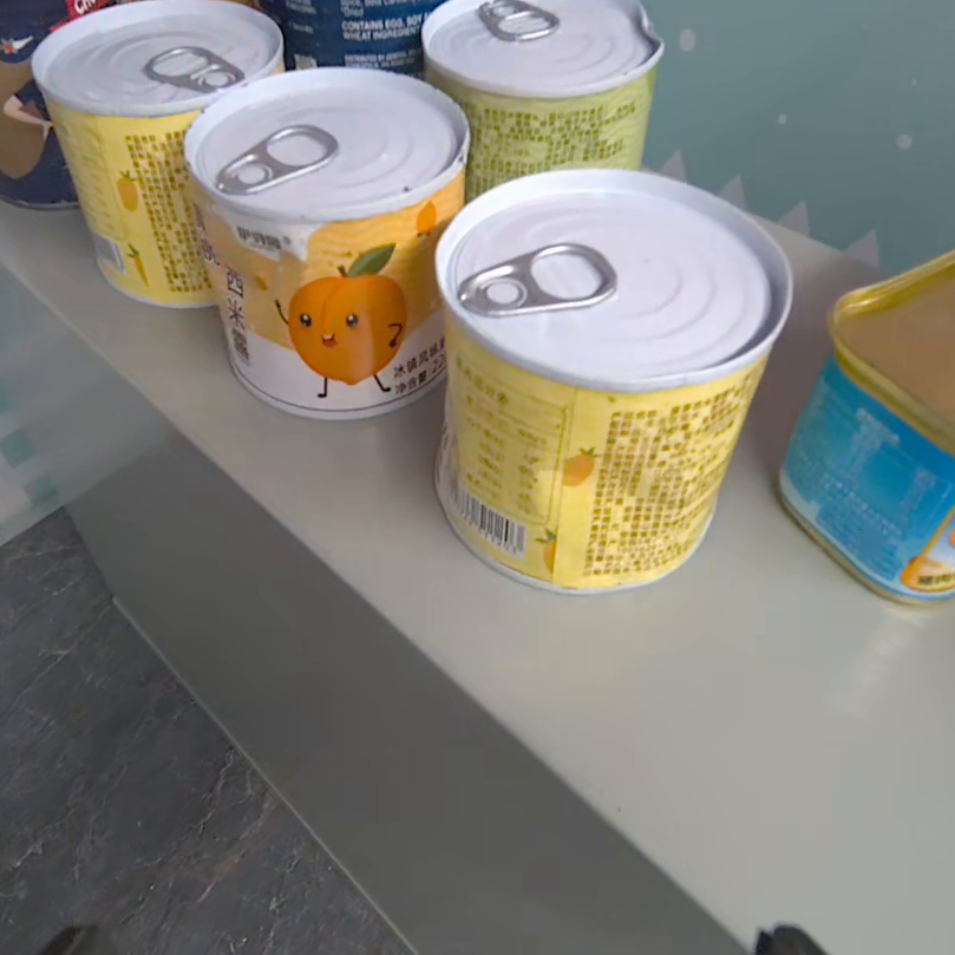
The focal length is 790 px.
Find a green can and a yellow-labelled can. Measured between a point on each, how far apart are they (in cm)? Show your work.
Green can: at (545, 54), depth ~ 24.1 cm
Yellow-labelled can: at (129, 69), depth ~ 23.7 cm
Difference in the image plane ~ 12.5 cm
Depth difference = 24.1 - 23.7 = 0.4 cm
Total distance = sqrt(difference in the image plane**2 + depth difference**2) = sqrt(12.5**2 + 0.4**2) = 12.5 cm
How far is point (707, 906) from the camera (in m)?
0.150
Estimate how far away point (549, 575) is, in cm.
19.0
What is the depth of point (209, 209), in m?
0.200
